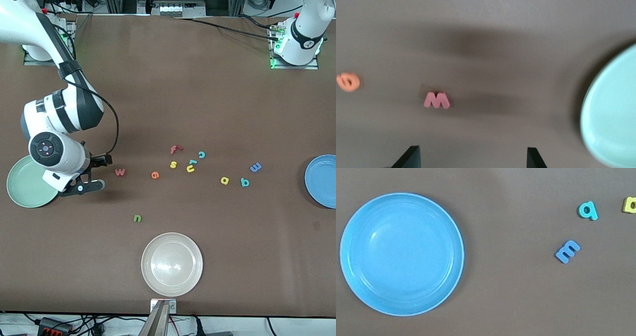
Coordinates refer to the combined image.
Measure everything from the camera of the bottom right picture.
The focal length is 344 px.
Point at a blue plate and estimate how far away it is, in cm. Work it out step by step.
Location: (400, 254)
Edges: (339, 254), (464, 254)
Span in the image = 464 − 339 = 125 px
Real span ≈ 19.9 cm
Distance from the camera = focal length × real span ÷ span in the image = 344 × 19.9 ÷ 125 = 54.8 cm
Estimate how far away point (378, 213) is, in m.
0.552
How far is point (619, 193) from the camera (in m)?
0.548
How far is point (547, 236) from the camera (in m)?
0.559
